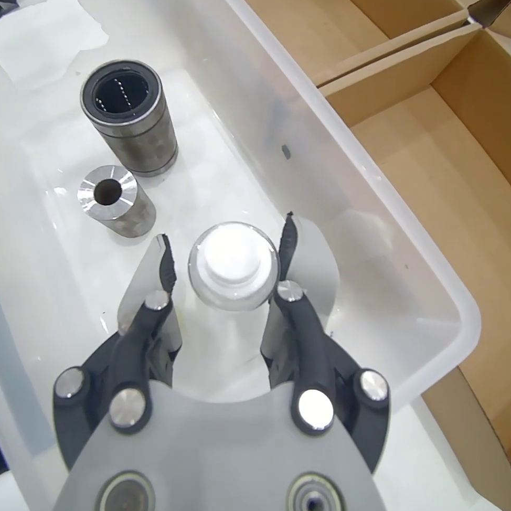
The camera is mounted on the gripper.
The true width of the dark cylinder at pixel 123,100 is 4.8 cm.
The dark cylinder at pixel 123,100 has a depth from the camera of 17.7 cm.
